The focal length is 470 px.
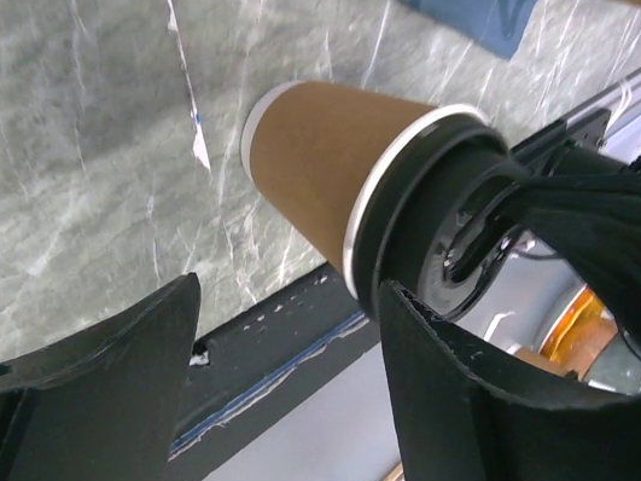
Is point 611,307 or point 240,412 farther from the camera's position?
point 240,412

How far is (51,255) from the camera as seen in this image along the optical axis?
194 millimetres

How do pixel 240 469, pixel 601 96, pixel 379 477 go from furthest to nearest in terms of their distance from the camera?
pixel 379 477 → pixel 601 96 → pixel 240 469

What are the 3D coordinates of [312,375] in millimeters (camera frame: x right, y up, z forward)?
(-7, -106, 373)

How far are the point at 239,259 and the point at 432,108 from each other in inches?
5.64

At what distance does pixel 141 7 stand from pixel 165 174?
70mm

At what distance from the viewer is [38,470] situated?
6.3cm

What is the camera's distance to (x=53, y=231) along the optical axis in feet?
0.622

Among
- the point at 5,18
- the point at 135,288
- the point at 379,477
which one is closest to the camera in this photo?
the point at 5,18

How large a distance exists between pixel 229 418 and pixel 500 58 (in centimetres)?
32.0

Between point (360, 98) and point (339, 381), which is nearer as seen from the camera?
point (360, 98)

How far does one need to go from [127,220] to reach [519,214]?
16.5 centimetres

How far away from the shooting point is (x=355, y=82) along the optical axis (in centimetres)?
26.0

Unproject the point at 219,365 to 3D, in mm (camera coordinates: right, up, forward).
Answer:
(-64, -79, 299)

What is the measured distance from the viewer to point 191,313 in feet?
0.456

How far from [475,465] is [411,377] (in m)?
0.041

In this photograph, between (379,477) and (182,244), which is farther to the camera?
(379,477)

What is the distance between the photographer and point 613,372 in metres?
0.713

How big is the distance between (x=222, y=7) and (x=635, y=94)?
0.562 metres

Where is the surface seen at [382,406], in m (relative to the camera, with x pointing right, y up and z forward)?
(0.065, -0.177, 0.507)

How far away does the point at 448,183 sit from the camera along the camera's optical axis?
0.158 m

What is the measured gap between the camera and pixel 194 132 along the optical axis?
210 mm

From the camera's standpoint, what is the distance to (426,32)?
0.277 metres
